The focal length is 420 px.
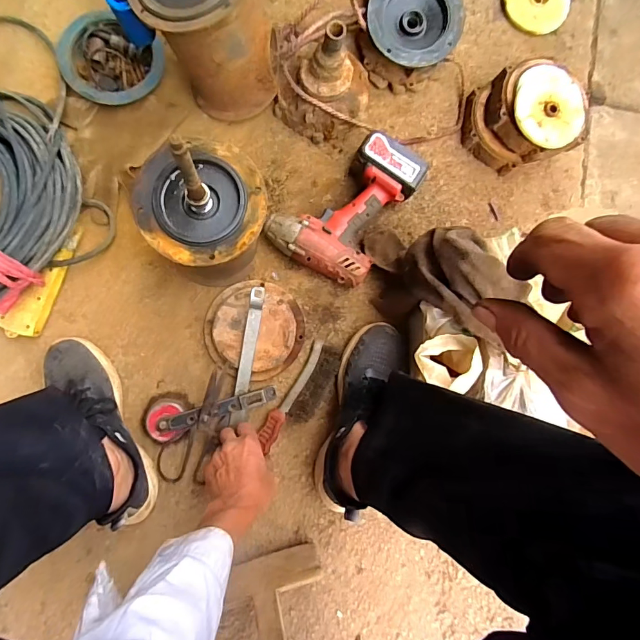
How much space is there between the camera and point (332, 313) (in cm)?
67.5

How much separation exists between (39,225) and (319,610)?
2.264 ft

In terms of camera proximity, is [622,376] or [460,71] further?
[460,71]

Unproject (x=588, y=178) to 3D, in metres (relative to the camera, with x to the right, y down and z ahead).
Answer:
(0.469, -0.251, 0.768)

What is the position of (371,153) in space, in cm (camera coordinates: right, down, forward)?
(7.4, -24.9, 62.3)

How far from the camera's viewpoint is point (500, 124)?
67.8cm

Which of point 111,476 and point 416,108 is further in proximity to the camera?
point 416,108

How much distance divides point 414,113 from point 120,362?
0.64 metres

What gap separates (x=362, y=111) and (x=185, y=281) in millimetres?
397

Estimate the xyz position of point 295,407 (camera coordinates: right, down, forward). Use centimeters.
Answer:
(-4.0, 13.1, 62.9)

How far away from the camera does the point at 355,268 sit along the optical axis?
0.63 metres

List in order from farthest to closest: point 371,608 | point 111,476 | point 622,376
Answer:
point 371,608, point 111,476, point 622,376

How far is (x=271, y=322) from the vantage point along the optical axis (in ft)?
2.06

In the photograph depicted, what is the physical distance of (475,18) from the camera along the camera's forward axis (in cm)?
74.4

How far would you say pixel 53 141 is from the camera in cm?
55.8

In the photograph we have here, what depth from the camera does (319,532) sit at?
2.148 feet

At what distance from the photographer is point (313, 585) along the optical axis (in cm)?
65.2

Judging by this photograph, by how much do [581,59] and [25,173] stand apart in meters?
0.94

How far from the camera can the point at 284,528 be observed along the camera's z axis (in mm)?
648

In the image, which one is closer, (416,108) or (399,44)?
(399,44)

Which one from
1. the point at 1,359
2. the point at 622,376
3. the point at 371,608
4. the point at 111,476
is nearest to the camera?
the point at 622,376

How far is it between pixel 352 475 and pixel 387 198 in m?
0.40

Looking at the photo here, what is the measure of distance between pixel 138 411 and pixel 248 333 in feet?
0.70
